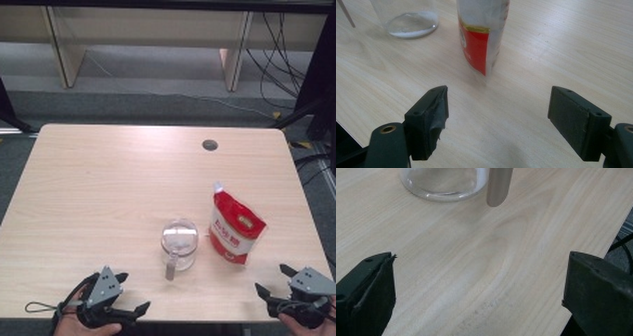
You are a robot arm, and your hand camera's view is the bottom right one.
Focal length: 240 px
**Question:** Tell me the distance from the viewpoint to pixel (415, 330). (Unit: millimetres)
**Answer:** 129 millimetres

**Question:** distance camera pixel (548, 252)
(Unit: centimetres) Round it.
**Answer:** 18 centimetres

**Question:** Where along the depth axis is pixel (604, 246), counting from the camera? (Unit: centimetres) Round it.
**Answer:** 19 centimetres

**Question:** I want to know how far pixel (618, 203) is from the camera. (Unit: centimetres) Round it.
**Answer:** 22 centimetres

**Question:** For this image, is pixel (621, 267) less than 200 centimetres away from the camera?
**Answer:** Yep

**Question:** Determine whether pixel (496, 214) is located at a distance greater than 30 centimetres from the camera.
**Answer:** Nope

